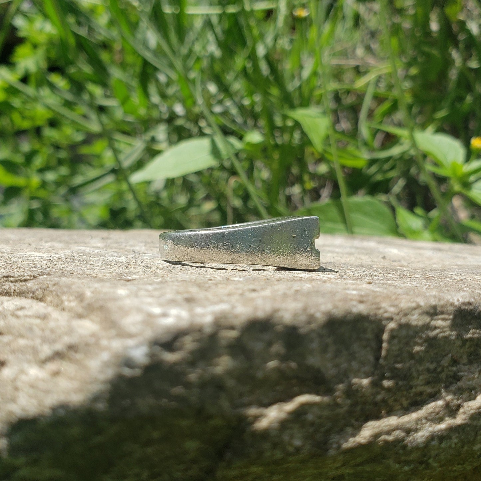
measured depth of the silver ring at [248, 244]: 0.14 meters
measured depth of the blade of grass at [207, 115]: 0.19 meters
measured depth of the green leaf at [182, 159]: 0.19 meters
measured depth of the spot at pixel [294, 399]: 0.12 meters
measured depth of the spot at pixel [256, 355]: 0.11 meters
measured depth of the spot at pixel [329, 388]: 0.12 meters
depth at the spot at pixel [13, 348]: 0.12 meters
